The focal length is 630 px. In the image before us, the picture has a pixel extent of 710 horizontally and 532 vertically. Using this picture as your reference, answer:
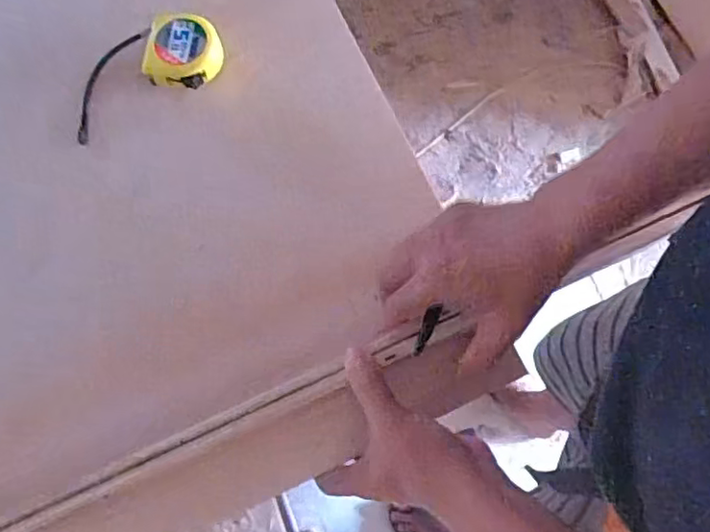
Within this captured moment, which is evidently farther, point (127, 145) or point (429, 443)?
point (127, 145)

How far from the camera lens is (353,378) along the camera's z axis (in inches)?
17.86

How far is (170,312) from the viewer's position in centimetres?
55.6

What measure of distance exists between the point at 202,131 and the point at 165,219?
0.088m

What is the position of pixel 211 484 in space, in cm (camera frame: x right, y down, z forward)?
(-10.8, 16.5, 47.8)

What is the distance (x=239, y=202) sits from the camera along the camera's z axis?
578mm

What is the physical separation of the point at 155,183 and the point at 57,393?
198mm

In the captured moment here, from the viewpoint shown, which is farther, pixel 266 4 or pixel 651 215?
pixel 266 4

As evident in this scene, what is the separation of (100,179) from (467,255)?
1.123ft

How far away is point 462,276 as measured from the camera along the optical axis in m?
0.448

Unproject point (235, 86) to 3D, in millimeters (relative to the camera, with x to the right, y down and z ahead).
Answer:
(-110, -165, 585)

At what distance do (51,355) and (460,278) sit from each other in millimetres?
362

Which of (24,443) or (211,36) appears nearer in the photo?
(24,443)

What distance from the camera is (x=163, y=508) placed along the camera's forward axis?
469 millimetres

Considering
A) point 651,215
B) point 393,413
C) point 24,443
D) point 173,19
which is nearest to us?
point 651,215

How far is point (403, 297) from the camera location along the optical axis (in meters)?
0.471

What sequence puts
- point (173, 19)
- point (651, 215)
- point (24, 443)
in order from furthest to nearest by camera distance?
1. point (173, 19)
2. point (24, 443)
3. point (651, 215)

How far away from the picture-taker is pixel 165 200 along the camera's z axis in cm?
57.1

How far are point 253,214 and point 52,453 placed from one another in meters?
0.257

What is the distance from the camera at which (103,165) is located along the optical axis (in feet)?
1.884

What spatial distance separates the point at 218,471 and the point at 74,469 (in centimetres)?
12.4

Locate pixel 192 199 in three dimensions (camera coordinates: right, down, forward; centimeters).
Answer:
(-14.7, -6.0, 57.4)

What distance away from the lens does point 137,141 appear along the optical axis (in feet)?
1.890
